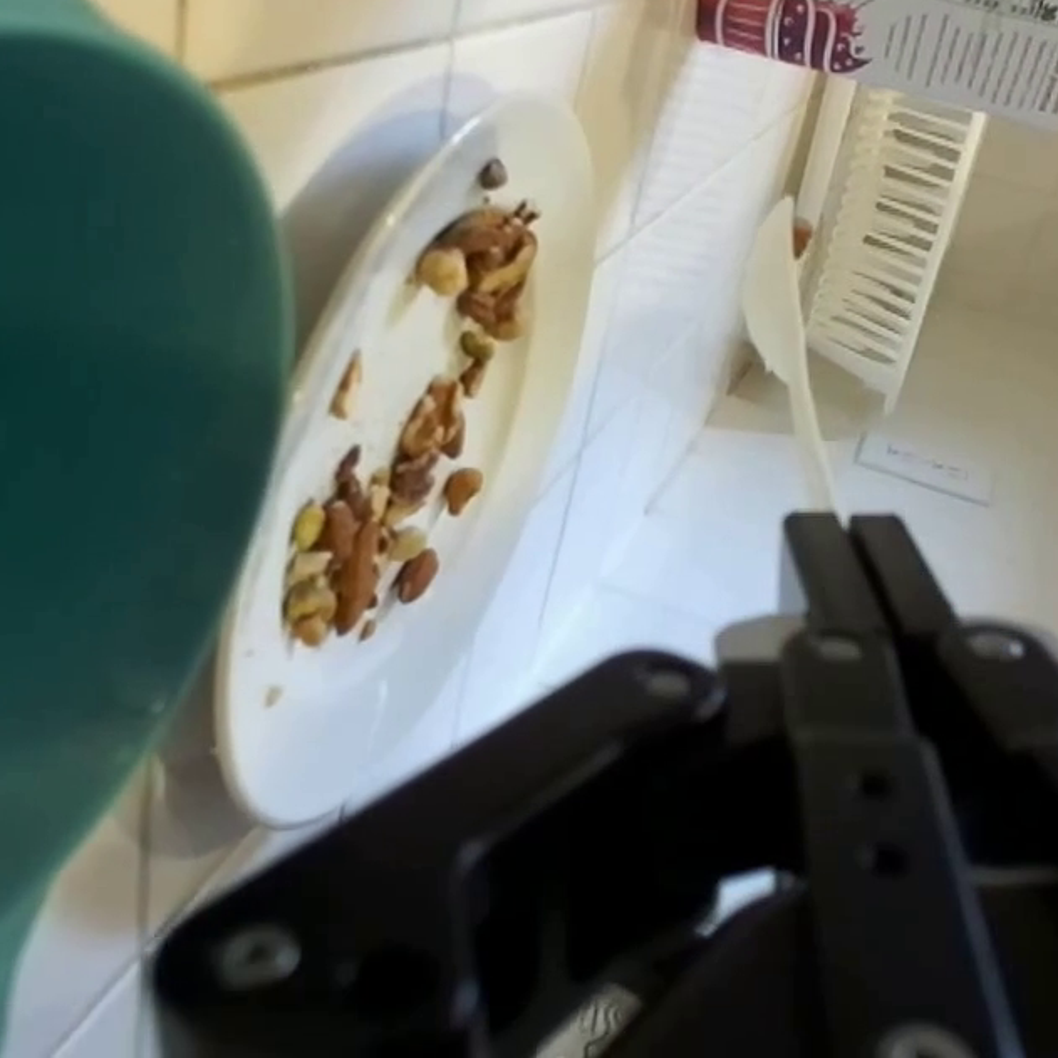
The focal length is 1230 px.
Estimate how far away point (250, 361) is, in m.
0.143
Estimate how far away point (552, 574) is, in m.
0.659
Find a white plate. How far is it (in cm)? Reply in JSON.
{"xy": [351, 691], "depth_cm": 36.6}
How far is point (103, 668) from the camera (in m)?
0.151
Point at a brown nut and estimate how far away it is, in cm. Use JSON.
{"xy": [418, 569], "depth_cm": 38.7}
